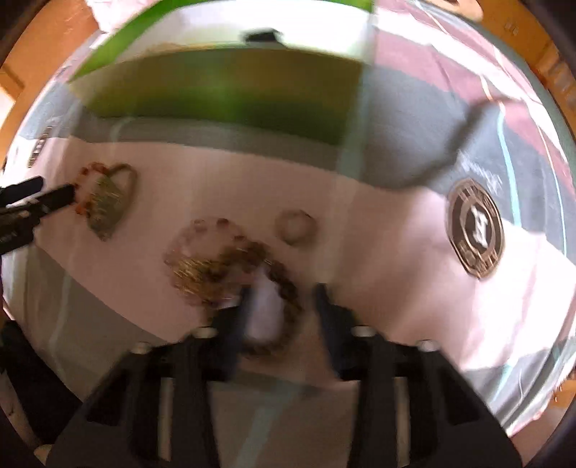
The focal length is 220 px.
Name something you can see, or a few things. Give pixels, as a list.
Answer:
- brown bead bracelet [288,288]
- small ring [295,226]

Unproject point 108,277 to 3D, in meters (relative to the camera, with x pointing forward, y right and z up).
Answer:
(0.128, -0.134, -0.032)

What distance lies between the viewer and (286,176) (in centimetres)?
13.9

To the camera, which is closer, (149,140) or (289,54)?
(289,54)

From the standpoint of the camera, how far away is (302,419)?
10.7 centimetres

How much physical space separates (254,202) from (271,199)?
0.036 feet

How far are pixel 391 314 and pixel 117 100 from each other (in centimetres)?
27.6

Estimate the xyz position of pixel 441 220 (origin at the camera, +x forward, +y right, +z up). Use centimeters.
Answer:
(13.1, 11.3, 1.1)

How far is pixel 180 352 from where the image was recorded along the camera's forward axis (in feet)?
0.203

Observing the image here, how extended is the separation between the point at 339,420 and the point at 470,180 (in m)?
0.210

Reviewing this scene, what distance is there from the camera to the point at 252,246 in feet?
0.425

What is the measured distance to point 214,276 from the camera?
0.126m

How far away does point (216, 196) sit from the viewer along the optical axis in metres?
0.137

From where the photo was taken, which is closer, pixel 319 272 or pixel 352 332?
pixel 352 332

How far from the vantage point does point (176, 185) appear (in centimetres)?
14.0

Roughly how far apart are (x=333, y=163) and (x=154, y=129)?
0.152 meters

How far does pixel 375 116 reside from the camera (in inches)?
5.85

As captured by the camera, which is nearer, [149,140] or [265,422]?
[265,422]
